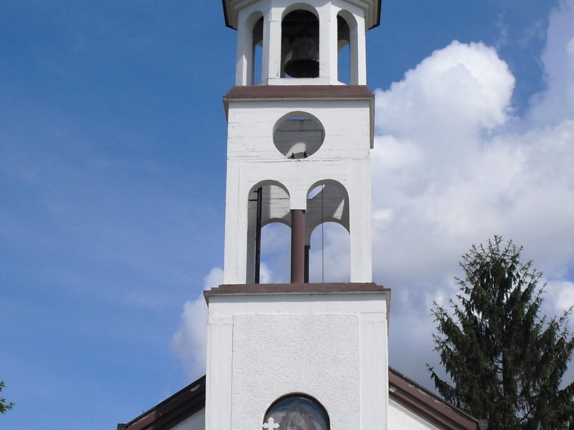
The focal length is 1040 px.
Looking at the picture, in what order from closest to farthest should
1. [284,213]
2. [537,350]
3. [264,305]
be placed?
[264,305]
[284,213]
[537,350]

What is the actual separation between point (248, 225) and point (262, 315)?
2.77 meters

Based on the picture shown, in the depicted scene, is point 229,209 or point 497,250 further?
point 497,250

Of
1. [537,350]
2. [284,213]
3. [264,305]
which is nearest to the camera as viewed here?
[264,305]

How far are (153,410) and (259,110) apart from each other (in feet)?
16.8

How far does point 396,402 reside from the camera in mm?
16453

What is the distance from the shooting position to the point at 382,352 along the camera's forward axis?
15.0 m

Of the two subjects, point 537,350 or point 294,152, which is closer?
point 294,152

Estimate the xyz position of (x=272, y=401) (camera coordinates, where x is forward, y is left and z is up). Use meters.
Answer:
(14.90, 0.20, -2.68)

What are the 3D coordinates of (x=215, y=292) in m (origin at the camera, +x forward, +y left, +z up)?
(15.43, 1.06, -1.16)

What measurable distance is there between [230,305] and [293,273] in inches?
55.2

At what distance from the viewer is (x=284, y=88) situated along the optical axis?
1669 centimetres

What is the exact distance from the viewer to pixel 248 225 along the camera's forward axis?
57.6 feet

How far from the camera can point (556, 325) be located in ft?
107

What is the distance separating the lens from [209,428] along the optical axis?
1486cm

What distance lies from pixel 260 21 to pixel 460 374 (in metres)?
16.5

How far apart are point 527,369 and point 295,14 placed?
17.5 m

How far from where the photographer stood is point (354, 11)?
17727 mm

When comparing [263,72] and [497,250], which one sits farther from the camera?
[497,250]

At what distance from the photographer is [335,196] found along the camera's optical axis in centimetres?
1841

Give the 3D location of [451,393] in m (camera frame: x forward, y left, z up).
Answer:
(31.85, -5.09, -5.53)

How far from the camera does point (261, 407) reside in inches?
586

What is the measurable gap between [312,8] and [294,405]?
669 cm
